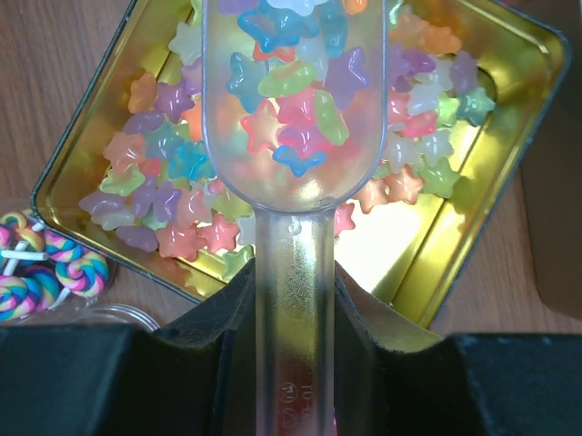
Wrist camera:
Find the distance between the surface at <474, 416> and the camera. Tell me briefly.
From the viewpoint of this photo, the surface at <474, 416> is 1.3 inches away.
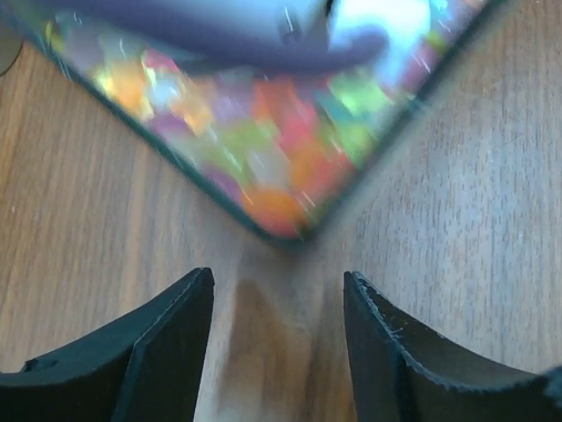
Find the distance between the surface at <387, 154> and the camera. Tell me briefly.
From the viewpoint of this photo, the surface at <387, 154> is 7.0 inches away.
